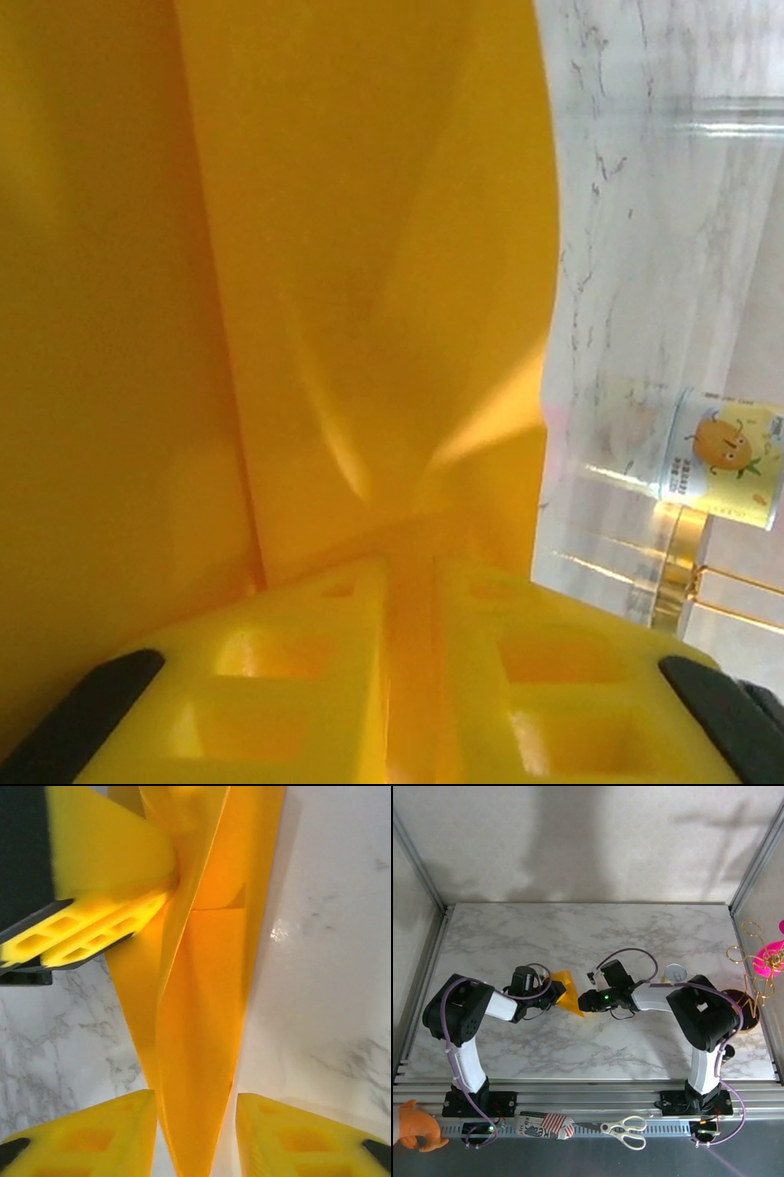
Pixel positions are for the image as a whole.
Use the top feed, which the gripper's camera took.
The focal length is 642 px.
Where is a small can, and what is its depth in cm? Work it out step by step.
Location: (726, 463)
Endpoints: (713, 514), (740, 400)
Span in pixels = sqrt((740 - 713)^2 + (514 - 400)^2) = 117 px
Actual span: about 7.0 cm
Depth = focal length * actual span / span in pixels = 642 * 7.0 / 117 = 38.4 cm
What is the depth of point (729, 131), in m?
0.333
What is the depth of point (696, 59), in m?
0.231
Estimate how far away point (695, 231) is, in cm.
30.6
